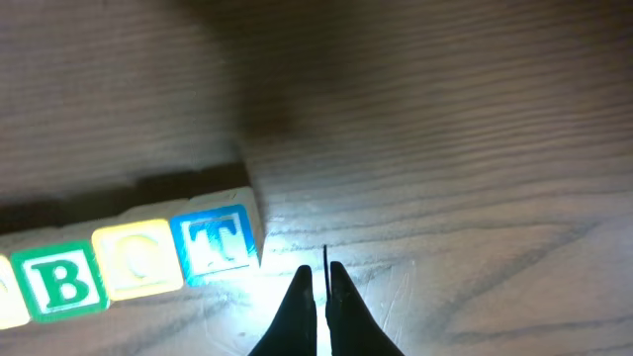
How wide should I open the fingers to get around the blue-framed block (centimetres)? 2.9 cm
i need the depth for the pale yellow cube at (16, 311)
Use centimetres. 12.2 cm
